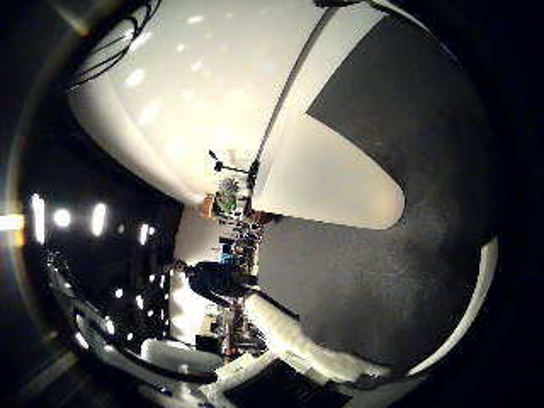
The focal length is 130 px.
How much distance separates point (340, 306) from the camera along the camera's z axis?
6.35 inches

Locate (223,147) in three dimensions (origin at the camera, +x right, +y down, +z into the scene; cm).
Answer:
(-43.1, -46.5, 104.6)

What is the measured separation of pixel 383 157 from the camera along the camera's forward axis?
16.5 cm

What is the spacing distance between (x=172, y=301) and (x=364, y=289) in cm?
694.2

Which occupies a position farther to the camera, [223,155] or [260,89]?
[223,155]

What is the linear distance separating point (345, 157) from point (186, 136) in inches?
50.73

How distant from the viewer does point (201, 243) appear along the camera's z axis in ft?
15.223

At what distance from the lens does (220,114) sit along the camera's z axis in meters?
0.710

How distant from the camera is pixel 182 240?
177.75 inches

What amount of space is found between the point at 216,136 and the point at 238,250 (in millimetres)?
4384

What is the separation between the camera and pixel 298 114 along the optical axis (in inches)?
2.77

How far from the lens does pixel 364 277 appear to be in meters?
0.147

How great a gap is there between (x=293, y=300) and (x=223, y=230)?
17.086 feet

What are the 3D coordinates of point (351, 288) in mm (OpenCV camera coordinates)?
(122, 137, 162)

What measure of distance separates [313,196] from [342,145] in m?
0.043

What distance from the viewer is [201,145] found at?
104.4cm

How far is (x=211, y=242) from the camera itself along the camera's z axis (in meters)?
4.747

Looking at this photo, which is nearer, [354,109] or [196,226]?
[354,109]

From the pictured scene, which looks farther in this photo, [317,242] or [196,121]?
[196,121]

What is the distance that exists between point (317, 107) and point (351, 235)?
0.536m

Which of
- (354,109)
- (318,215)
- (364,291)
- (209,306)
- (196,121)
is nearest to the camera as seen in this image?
(318,215)

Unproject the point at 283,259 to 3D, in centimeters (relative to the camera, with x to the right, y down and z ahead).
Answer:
(3.4, 20.4, 43.1)

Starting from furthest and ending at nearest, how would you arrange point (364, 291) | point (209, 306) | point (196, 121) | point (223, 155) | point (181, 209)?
1. point (181, 209)
2. point (209, 306)
3. point (223, 155)
4. point (196, 121)
5. point (364, 291)
